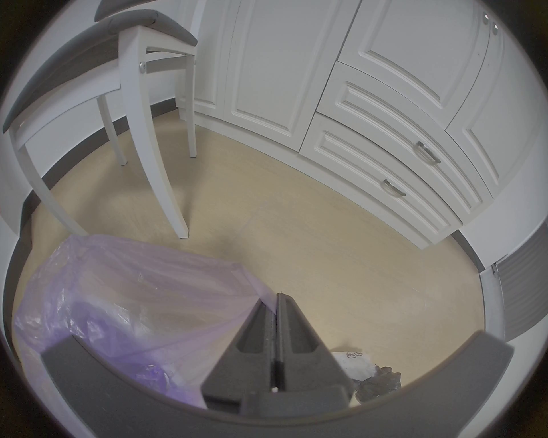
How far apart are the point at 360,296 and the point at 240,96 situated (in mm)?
847

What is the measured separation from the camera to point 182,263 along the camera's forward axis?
0.304 m

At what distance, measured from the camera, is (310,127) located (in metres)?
0.479

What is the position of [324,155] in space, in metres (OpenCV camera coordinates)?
(0.198, -0.250, 0.531)

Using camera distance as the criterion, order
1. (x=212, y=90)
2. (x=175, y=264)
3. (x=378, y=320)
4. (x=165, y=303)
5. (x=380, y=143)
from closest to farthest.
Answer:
(x=165, y=303) < (x=175, y=264) < (x=378, y=320) < (x=380, y=143) < (x=212, y=90)

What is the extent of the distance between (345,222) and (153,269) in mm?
617

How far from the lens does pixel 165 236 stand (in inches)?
13.49

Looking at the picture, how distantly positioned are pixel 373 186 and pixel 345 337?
1.737 ft

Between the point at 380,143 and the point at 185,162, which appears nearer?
the point at 380,143

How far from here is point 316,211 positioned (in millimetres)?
527

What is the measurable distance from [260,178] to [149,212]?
0.405 m

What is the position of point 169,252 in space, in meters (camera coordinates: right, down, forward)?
(-0.257, 0.080, 0.311)

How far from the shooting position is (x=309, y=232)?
46.5 centimetres

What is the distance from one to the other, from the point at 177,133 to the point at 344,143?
0.796m

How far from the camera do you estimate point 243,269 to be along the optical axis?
0.350 metres

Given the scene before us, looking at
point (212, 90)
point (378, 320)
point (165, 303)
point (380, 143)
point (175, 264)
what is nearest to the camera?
point (165, 303)

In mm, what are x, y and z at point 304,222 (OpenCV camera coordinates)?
(101, 11, 482)

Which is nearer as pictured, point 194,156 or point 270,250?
point 270,250

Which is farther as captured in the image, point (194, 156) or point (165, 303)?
point (194, 156)

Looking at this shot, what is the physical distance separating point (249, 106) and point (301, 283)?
670 millimetres

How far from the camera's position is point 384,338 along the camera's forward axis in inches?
11.90

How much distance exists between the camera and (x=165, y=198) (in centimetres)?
23.2

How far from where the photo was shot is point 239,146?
65.7 cm
